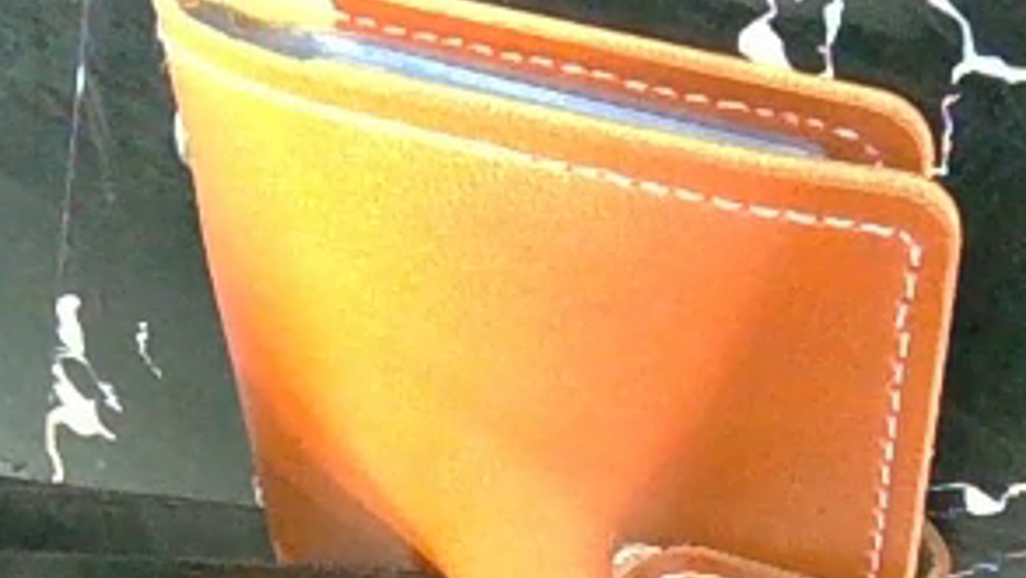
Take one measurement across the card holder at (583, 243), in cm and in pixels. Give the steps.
Actual size ≈ 7.1 cm
Opposite edges: (232, 357), (928, 461)
Size in pixels = √((928 - 232)² + (461 - 357)²) = 704 px
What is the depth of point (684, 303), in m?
0.131
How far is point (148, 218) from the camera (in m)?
0.177
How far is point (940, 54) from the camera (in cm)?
12.3
